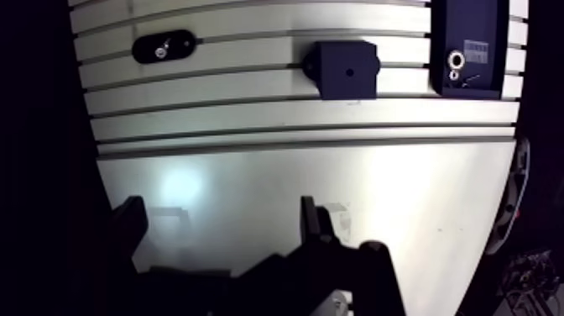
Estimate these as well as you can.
Out of point (317, 233) and point (224, 54), which is closer in? Point (317, 233).
Out of point (513, 55) and point (550, 177), which is closer in? Point (513, 55).
Out of point (305, 188) and point (170, 81), which is closer in? Point (170, 81).
At what distance from the camera does point (175, 73) appear? 477 mm.
